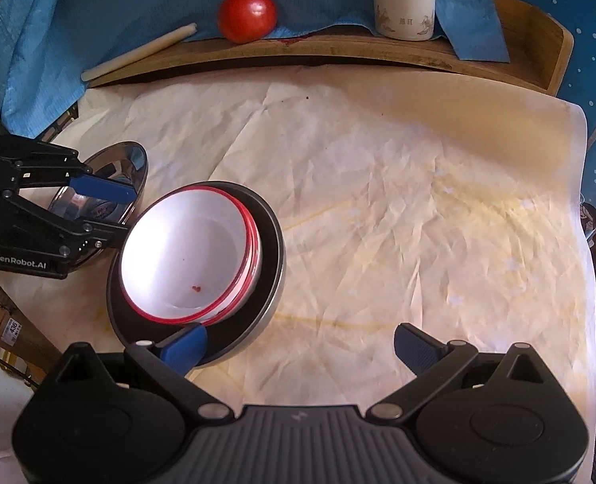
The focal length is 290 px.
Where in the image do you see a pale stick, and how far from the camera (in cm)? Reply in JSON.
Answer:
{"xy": [137, 53], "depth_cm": 33.1}

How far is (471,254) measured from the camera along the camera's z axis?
0.18 m

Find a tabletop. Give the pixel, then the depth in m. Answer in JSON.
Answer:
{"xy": [396, 200], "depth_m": 0.218}

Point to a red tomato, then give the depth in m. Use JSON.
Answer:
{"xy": [247, 14], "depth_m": 0.245}

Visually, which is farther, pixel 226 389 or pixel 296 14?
pixel 296 14

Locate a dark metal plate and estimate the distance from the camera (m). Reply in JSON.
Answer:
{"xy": [271, 256], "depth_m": 0.160}

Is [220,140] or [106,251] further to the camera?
[220,140]

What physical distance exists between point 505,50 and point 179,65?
1.271 feet

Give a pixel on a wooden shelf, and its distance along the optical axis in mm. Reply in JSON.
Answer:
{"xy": [336, 53], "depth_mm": 255}

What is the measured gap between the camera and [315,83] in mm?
310

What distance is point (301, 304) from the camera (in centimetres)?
18.9

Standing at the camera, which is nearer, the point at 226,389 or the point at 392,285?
the point at 226,389

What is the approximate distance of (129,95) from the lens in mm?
401

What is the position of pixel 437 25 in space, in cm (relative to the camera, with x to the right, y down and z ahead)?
(14.6, -23.3, 22.5)

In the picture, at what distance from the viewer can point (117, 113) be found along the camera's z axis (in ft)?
1.25

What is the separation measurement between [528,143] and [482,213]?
3.59 inches

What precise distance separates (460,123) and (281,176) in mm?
177

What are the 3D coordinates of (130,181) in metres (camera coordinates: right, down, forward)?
(-0.173, -0.065, 0.267)

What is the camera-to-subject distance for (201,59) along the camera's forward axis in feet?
0.99

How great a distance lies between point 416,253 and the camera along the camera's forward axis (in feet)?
0.64

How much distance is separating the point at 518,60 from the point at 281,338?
360 millimetres

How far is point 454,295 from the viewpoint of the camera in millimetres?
174
